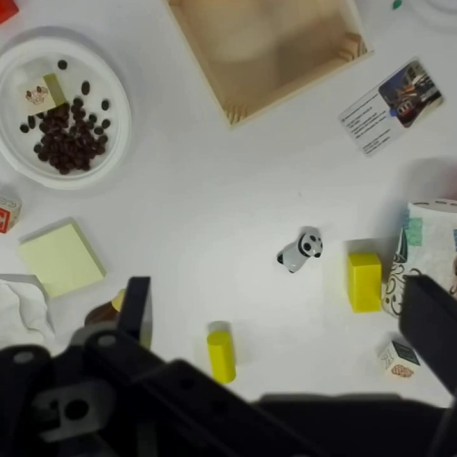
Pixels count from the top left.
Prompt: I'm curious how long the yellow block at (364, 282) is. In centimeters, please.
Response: 6.5 centimeters

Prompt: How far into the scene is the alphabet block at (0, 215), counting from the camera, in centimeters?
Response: 51.1 centimeters

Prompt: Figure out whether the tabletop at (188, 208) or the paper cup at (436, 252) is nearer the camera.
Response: the paper cup

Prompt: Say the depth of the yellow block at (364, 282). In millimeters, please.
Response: 498 millimeters

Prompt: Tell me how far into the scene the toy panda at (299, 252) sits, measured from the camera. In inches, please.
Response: 20.6 inches

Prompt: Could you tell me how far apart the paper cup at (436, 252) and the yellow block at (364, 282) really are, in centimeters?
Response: 8.5 centimeters

